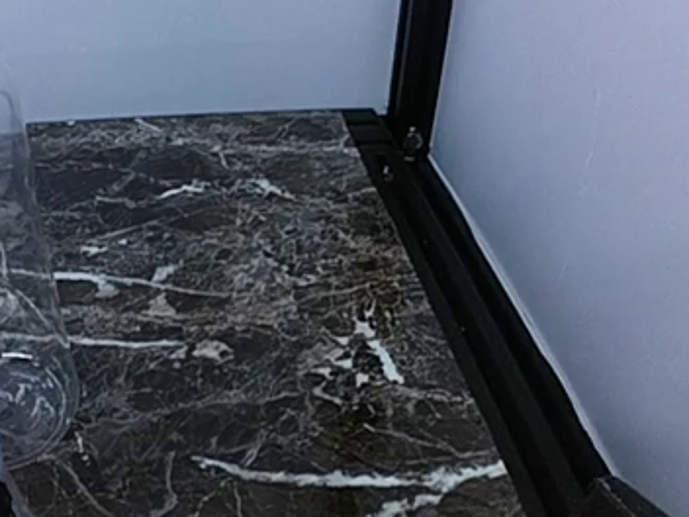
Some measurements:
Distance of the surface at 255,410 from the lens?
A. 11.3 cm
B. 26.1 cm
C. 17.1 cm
B.
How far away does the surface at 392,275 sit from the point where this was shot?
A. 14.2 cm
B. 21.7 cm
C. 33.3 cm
C.
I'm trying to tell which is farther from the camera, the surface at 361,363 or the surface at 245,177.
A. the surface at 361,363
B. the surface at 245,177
B.
